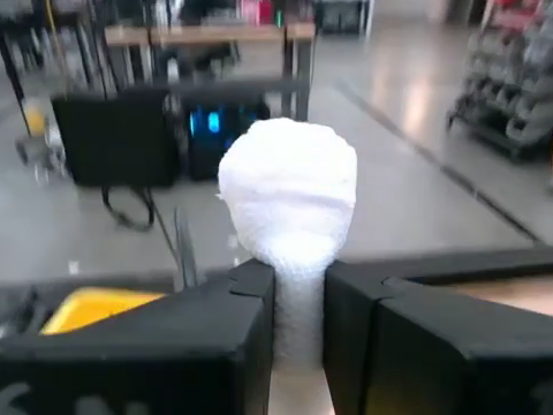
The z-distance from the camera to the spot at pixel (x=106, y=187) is 2.096 m.
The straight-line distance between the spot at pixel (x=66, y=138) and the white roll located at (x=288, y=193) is 2.200 m.
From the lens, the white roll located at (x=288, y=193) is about 0.099 m away.
